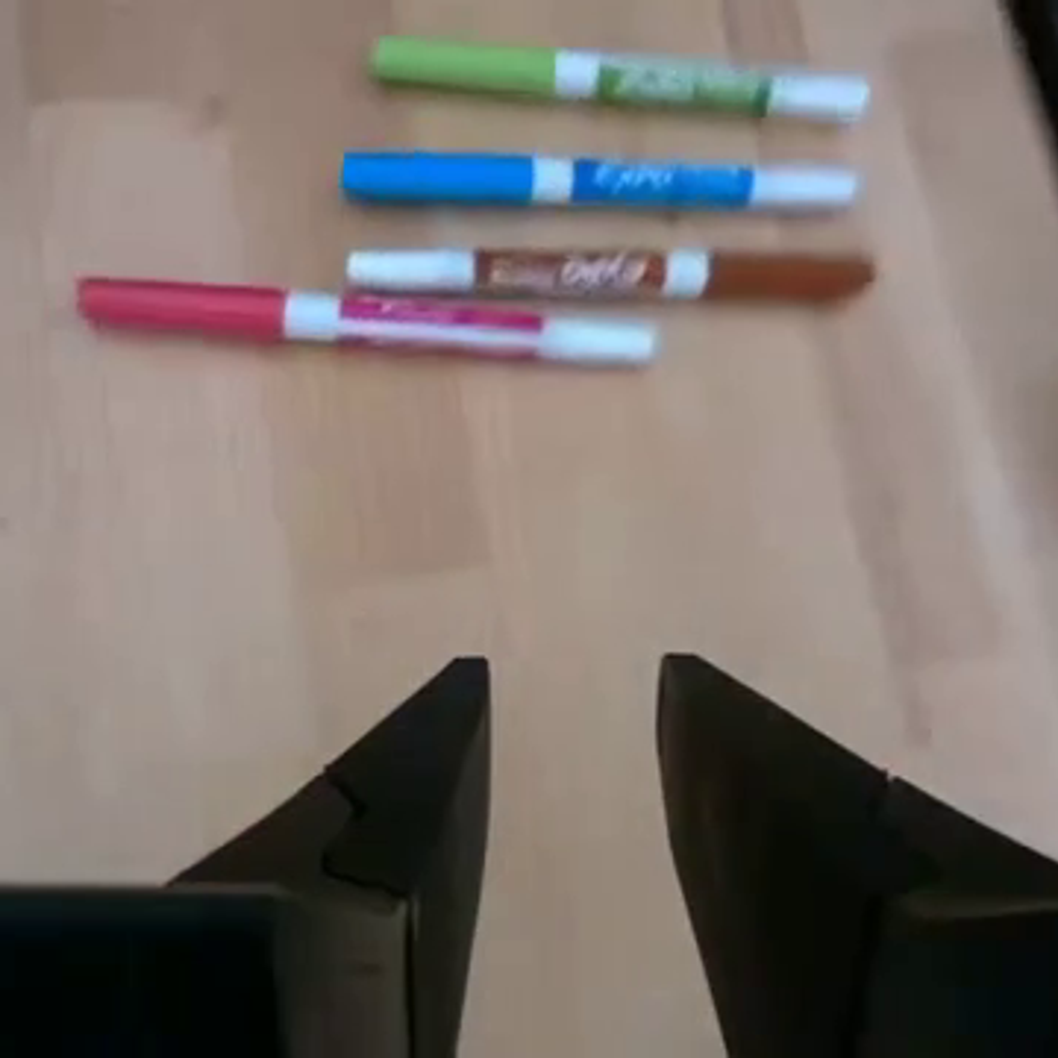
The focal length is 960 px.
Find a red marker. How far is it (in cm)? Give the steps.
Pixel: (260, 312)
Edge pixels: (82, 299), (653, 344)
Size in the image = √((653 - 82)² + (344 - 299)²) = 573 px
True size ≈ 13.7 cm
Depth = focal length × true size / size in the image = 960 × 13.7 / 573 = 23.0 cm
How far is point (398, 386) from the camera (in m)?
0.233
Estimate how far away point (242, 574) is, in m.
0.218
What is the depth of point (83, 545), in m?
0.215
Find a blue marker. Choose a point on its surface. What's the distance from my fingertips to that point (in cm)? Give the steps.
Where the fingertips would meet: pixel (581, 704), depth ≈ 11.0 cm
Blue marker: pixel (389, 174), depth ≈ 23.4 cm
Forward = object depth - fingertip depth = 23.4 - 11.0 = 12.4 cm
Right of the fingertips ≈ -3.6 cm
Down from the fingertips ≈ -10.9 cm
Total distance = √(forward² + right² + down²) = √(12.4² + (-3.6)² + (-10.9)²) = 16.9 cm
